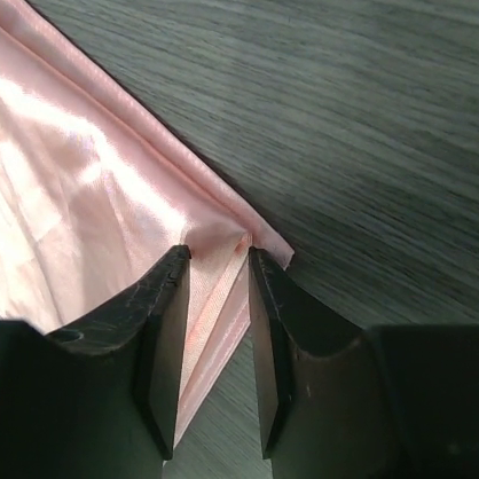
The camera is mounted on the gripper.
Q1. How far away from the viewer does the glossy napkin at pixel (69, 189) sit? (in mm)
A1. 212 millimetres

Q2. Which way is the glossy napkin at pixel (69, 189) from the gripper, left or right?
A2. Left

